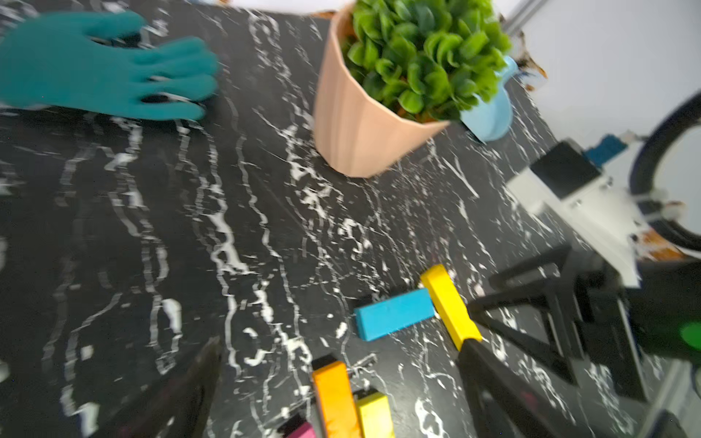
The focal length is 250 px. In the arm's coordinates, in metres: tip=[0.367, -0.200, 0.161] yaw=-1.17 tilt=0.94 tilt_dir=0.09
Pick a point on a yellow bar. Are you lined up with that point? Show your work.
Yellow bar: at (449, 304)
Spot straight below the gripper: (281, 338)
Gap right in the image ≈ 0.182 m
Gap up in the image ≈ 0.029 m
Image right, in the arm's axes = (cos(yaw), sin(yaw)) = (cos(-1.17), sin(-1.17)) = (0.390, -0.921)
Image up, in the arm's axes = (-sin(yaw), cos(yaw)) = (0.921, 0.390)
Move = gap right × image right + gap up × image up = 0.182 × (0.390, -0.921) + 0.029 × (0.921, 0.390) = (0.098, -0.156) m
New position = tip + move = (0.367, -0.200) + (0.098, -0.156) = (0.465, -0.356) m
Distance to move = √(0.098² + (-0.156)²) = 0.184 m
Lined up (within 0.02 m)? 0.184 ≥ 0.02, so no
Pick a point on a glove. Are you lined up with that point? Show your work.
Glove: at (59, 69)
Spot straight below the gripper: (281, 338)
Gap right in the image ≈ -0.208 m
Gap up in the image ≈ 0.197 m
Image right, in the arm's axes = (cos(yaw), sin(yaw)) = (cos(-1.17), sin(-1.17)) = (0.390, -0.921)
Image up, in the arm's axes = (-sin(yaw), cos(yaw)) = (0.921, 0.390)
Move = gap right × image right + gap up × image up = -0.208 × (0.390, -0.921) + 0.197 × (0.921, 0.390) = (0.100, 0.268) m
New position = tip + move = (0.367, -0.200) + (0.100, 0.268) = (0.467, 0.068) m
Distance to move = √(0.100² + 0.268²) = 0.286 m
Lined up (within 0.02 m)? 0.286 ≥ 0.02, so no
